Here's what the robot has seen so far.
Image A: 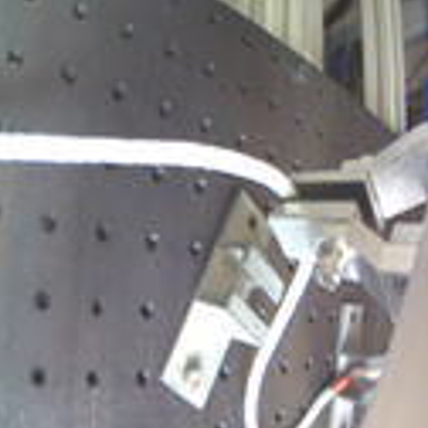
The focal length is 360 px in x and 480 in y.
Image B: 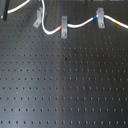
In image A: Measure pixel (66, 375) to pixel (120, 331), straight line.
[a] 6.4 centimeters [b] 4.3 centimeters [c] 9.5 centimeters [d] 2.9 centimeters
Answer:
d
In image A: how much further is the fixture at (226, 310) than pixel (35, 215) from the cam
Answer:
2.6 centimeters
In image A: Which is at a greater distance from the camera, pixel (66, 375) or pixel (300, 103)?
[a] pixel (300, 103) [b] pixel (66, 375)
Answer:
a
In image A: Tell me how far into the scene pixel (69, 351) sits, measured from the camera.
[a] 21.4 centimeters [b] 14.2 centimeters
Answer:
b
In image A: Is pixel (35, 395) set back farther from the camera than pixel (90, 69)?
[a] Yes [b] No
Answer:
b
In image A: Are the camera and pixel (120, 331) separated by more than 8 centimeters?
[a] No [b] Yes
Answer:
b
